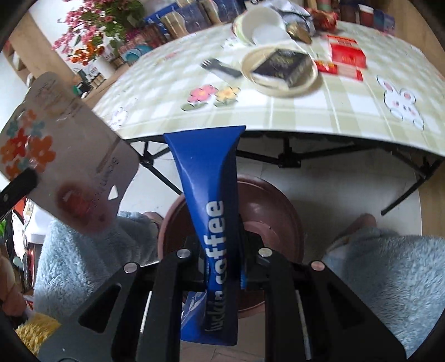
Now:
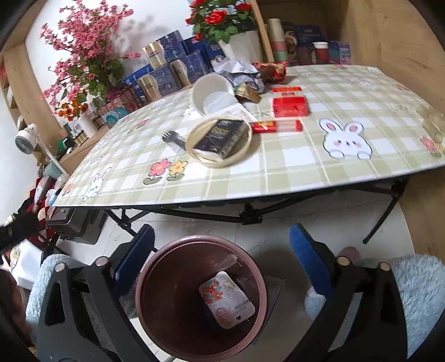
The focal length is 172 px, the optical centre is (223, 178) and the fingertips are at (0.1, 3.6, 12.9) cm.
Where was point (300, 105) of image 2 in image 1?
[358, 56]
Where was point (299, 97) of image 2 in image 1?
[356, 49]
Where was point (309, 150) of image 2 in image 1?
[372, 102]
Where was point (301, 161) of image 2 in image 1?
[367, 110]
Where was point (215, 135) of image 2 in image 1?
[277, 63]
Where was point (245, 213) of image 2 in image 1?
[284, 155]
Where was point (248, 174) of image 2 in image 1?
[315, 109]
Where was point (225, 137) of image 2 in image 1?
[291, 66]
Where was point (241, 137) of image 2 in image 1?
[305, 70]
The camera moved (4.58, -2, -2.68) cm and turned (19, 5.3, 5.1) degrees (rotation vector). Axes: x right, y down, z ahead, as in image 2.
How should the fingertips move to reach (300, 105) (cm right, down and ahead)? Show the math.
Same point in image 1: (358, 56)
Lens distortion: too large to triangulate
Depth by eye ≈ 23.3 cm
Right of the camera ≈ 12.1 cm
Down from the camera ≈ -11.4 cm
Offset = (right, down, depth) − fingertips = (12.1, -11.4, 23.3) − (0.1, 3.6, 12.9) = (12.0, -15.0, 10.4) cm
Is that point where the fingertips would close? no
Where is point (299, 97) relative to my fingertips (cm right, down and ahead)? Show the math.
Same point in image 1: (356, 49)
Lens distortion: too large to triangulate
Depth by eye ≈ 24.6 cm
Right of the camera ≈ 13.0 cm
Down from the camera ≈ -13.6 cm
Offset = (right, down, depth) − fingertips = (13.0, -13.6, 24.6) − (0.1, 3.6, 12.9) = (12.9, -17.2, 11.7) cm
Is that point where the fingertips would close? no
